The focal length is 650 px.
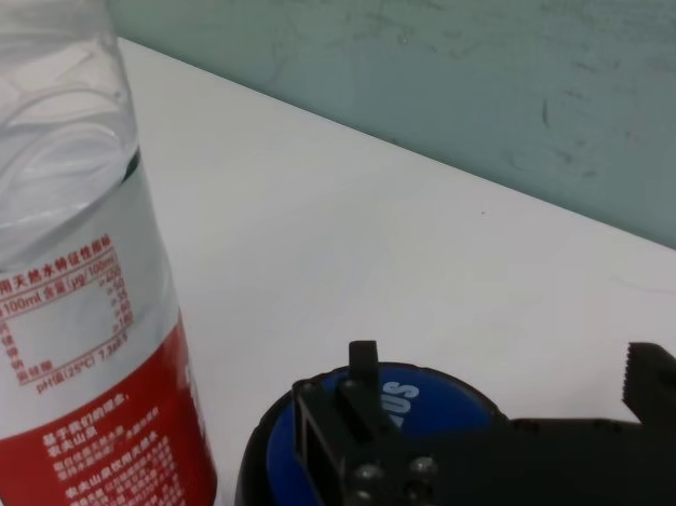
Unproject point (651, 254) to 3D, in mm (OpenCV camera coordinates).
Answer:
(148, 1, 309)

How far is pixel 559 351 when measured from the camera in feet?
0.842

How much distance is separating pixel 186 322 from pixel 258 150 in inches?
7.46

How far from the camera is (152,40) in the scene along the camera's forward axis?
721 mm

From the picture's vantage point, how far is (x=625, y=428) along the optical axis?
11.9 cm

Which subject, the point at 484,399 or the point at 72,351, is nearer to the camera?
the point at 72,351

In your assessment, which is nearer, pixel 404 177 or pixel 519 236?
pixel 519 236

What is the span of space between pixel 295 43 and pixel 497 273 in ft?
0.946

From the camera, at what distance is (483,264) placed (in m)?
0.312

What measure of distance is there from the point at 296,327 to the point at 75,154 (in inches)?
7.31

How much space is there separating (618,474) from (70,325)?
0.093 metres

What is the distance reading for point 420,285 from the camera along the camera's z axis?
0.987ft

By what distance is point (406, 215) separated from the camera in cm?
35.8

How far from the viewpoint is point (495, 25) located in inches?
14.07

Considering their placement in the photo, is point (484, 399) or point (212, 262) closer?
point (484, 399)

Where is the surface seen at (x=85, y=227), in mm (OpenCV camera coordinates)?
(-41, -4, 107)

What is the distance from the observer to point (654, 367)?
157 millimetres

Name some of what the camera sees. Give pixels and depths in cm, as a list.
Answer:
- blue dome [405,408]: 18.1 cm
